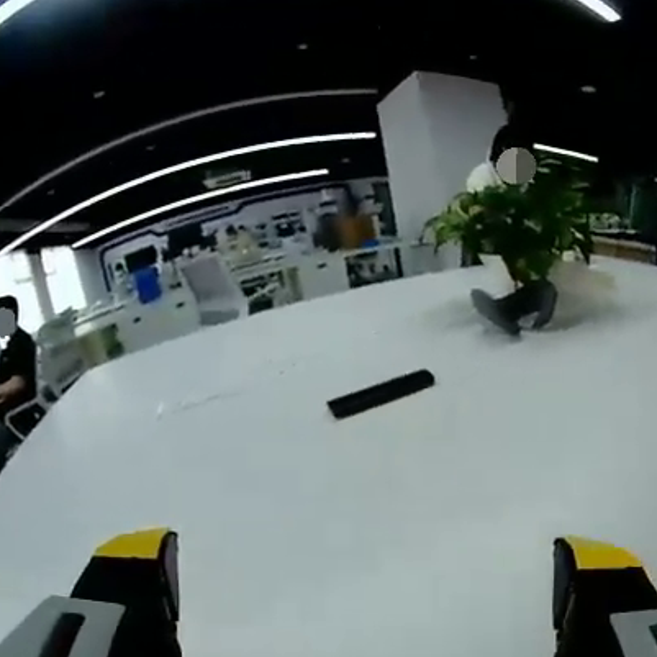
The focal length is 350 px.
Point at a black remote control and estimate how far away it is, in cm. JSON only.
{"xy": [380, 392], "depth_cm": 46.4}
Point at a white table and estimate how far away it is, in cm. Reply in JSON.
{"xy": [320, 518], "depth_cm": 28.4}
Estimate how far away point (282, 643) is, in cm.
17.2
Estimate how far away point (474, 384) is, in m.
0.457
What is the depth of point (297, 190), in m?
5.048
